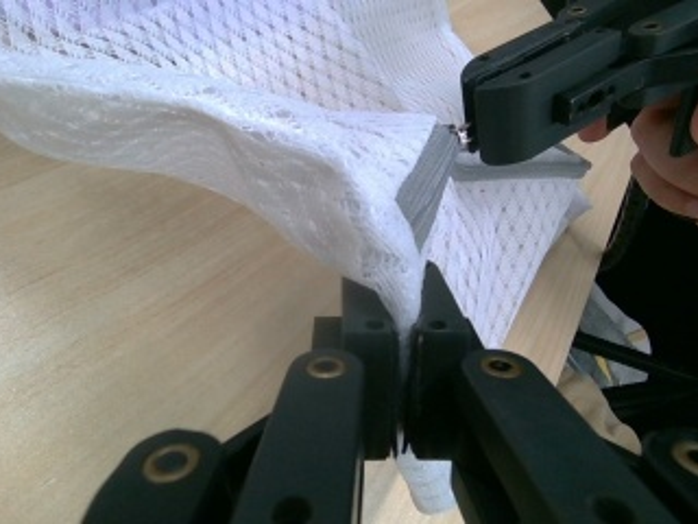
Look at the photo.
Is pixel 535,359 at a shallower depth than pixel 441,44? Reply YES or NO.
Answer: YES.
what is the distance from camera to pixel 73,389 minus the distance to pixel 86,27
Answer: -2.5 centimetres.
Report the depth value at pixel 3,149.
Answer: 12.4 centimetres.
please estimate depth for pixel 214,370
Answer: 13.7 centimetres.
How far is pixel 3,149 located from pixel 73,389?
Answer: 6.7 centimetres.
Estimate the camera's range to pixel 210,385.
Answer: 13.4 centimetres.
